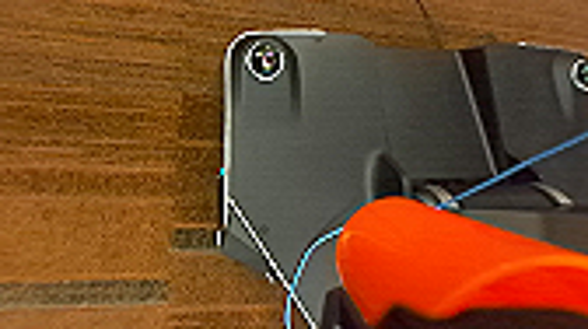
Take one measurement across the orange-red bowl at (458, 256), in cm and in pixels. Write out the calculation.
Physical span ≈ 9.3 cm
Opposite edges: (337, 262), (568, 251)
Apparent span = √((568 − 337)² + (262 − 251)²) = 231 px
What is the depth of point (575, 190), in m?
0.493
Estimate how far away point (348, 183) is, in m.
0.429
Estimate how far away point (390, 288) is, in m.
0.124
